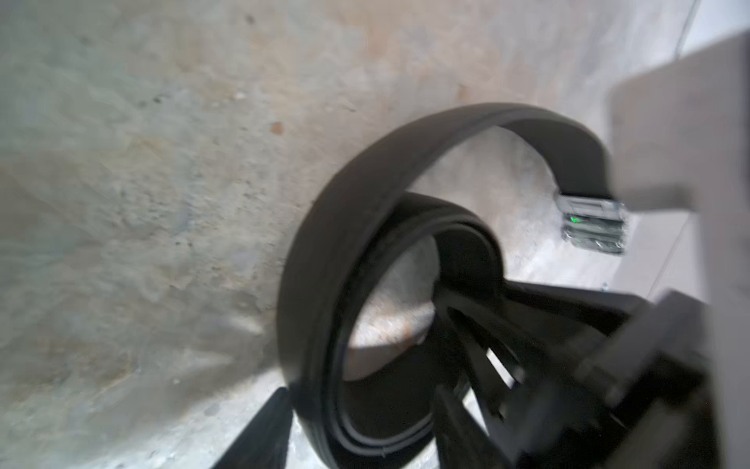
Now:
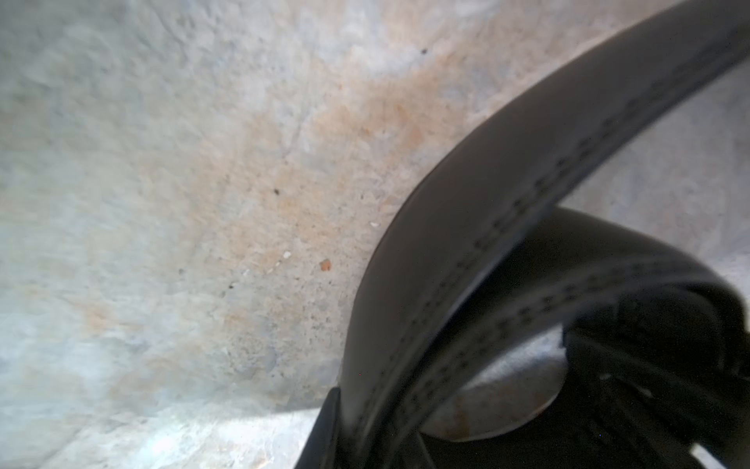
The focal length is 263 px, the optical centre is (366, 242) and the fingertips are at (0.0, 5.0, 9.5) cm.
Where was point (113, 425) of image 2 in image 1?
out of view
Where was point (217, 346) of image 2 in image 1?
[106, 177]
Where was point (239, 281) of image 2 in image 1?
[171, 99]
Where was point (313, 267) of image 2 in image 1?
[264, 123]
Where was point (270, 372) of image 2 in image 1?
[174, 237]
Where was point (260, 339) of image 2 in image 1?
[175, 187]
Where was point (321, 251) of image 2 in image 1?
[276, 111]
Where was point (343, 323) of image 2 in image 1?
[277, 200]
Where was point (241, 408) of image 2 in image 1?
[115, 283]
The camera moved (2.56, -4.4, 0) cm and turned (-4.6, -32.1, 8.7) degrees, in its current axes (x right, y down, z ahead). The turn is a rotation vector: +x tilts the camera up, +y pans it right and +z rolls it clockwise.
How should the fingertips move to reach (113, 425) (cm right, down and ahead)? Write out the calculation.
Match in image 1: out of view, so can't triangulate
Depth ≈ 8.6 cm
Right of the camera ≈ -8.3 cm
Down from the camera ≈ 5.6 cm
Offset = (right, down, depth) − fingertips = (-8.3, 5.6, 8.6) − (0.0, 5.0, 9.5) = (-8.3, 0.6, -0.9) cm
Between the fingers? no
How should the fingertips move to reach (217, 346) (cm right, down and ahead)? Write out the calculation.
Match in image 1: (106, 177)
Lens distortion: small
With the camera's turn undone = (106, 177) rotated by (4.6, 32.1, -8.7) degrees = (300, 196)
Shift in y = 196 − 346 = -150 px
Pixels from centre = 196 − 242 = -46 px
Depth = (focal length × move down − pixels from centre × move ahead) / shift = (263 × (-4.4) − (-46) × 0) / (-150) = (-1157.2 − 0) / (-150) = -1157.2 / (-150) = 7.7 cm
Right of the camera ≈ -4.4 cm
Down from the camera ≈ 2.9 cm
Offset = (right, down, depth) − fingertips = (-4.4, 2.9, 7.7) − (0.0, 5.0, 9.5) = (-4.4, -2.1, -1.8) cm
Between the fingers? no
